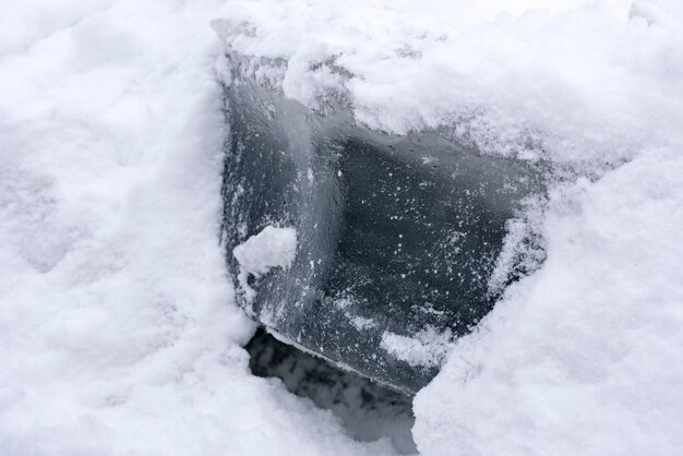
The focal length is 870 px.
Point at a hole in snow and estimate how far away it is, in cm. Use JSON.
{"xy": [337, 392], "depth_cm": 104.4}
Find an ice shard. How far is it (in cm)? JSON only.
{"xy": [363, 229], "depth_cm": 81.5}
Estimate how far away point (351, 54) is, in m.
0.794
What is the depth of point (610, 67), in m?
0.723
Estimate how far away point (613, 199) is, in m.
0.695
